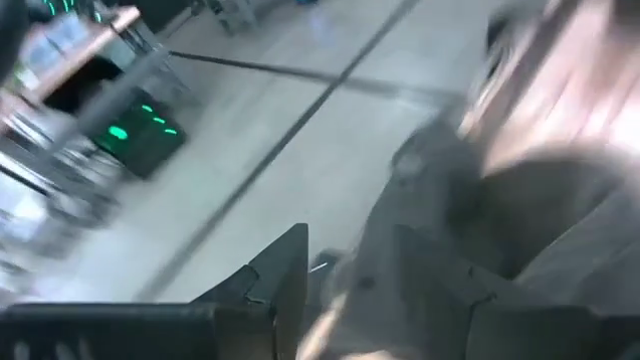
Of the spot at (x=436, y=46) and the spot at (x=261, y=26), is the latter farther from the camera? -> Yes.
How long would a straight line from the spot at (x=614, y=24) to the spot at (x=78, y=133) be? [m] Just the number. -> 2.65
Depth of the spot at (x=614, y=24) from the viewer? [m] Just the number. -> 0.44
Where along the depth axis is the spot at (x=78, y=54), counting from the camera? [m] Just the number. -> 2.02
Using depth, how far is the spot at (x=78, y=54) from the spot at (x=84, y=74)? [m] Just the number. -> 0.21
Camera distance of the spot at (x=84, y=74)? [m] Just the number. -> 2.19
